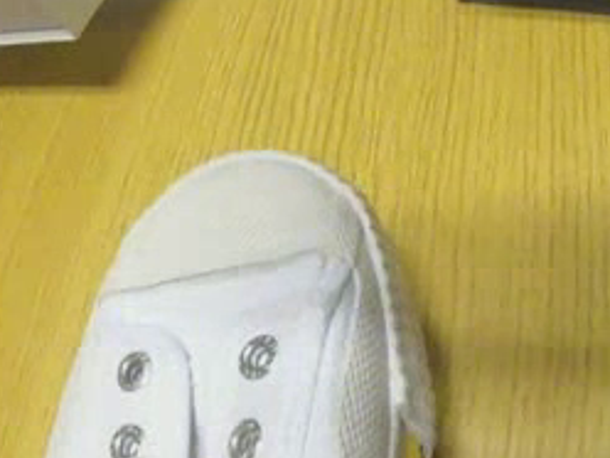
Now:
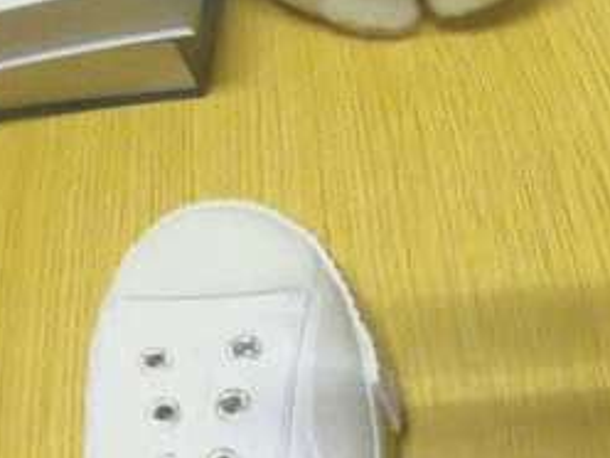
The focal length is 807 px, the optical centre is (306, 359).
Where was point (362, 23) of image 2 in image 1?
out of view
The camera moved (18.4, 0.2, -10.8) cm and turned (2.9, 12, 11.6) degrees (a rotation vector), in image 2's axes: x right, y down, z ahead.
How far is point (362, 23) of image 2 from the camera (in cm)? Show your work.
Match in image 1: out of view, so can't triangulate
Estimated depth ≈ 31.6 cm
